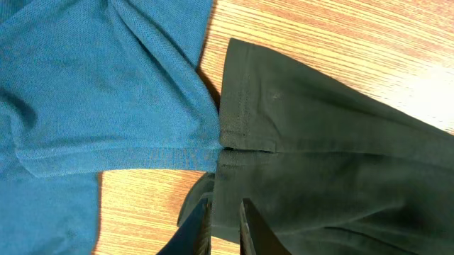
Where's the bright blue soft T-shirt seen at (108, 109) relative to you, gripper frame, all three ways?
The fingertips will meet the bright blue soft T-shirt after a gripper-frame move of 9.2 cm to the left, 0.7 cm up and 9.5 cm forward.
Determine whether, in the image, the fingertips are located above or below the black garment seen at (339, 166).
The fingertips appear below the black garment seen at (339, 166) in the image.
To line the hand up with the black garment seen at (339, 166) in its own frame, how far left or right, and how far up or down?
The in-plane displacement from the gripper axis to the black garment seen at (339, 166) amounts to 9.7 cm to the right and 4.4 cm down.
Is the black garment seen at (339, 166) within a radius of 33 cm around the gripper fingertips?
Yep
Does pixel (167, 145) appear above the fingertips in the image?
Yep.
